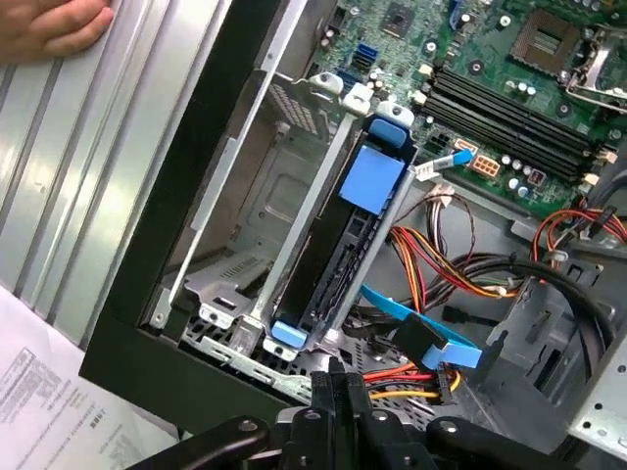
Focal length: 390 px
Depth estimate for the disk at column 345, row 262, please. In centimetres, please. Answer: approx. 18.5 cm
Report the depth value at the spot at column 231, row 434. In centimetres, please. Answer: approx. 10.1 cm
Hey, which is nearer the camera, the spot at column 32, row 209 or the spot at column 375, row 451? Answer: the spot at column 375, row 451
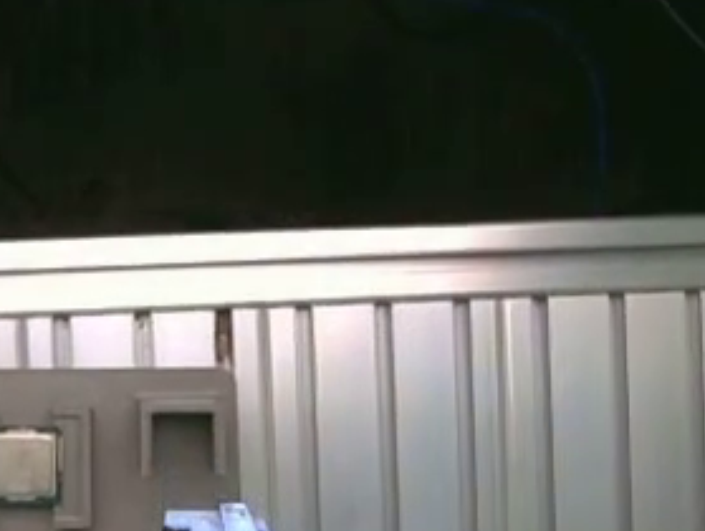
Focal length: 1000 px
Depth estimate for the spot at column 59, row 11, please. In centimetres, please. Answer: approx. 129.3 cm
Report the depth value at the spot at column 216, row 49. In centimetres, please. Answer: approx. 132.8 cm
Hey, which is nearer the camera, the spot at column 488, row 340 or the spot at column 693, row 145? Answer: the spot at column 488, row 340
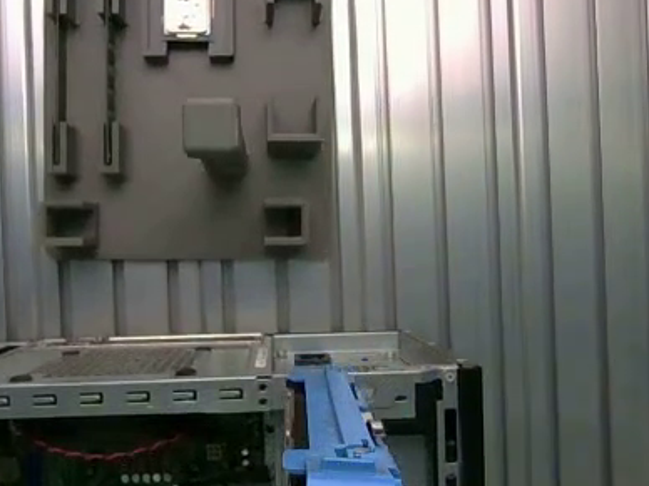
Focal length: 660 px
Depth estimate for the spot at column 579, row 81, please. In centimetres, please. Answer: approx. 50.5 cm
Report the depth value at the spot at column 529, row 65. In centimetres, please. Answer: approx. 50.2 cm
